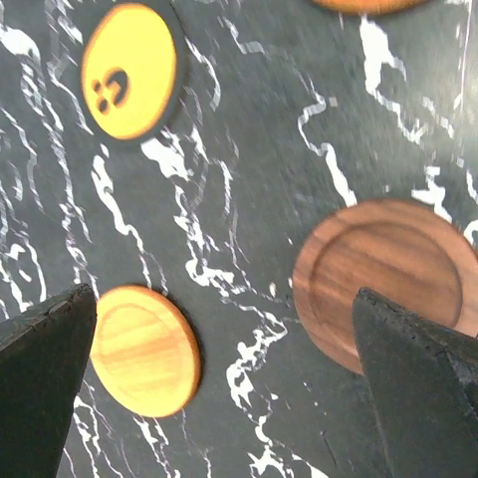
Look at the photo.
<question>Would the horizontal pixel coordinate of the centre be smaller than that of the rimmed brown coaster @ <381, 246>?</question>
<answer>yes</answer>
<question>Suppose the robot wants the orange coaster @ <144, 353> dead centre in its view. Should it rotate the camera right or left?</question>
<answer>left</answer>
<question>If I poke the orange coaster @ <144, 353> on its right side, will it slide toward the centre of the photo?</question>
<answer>no</answer>
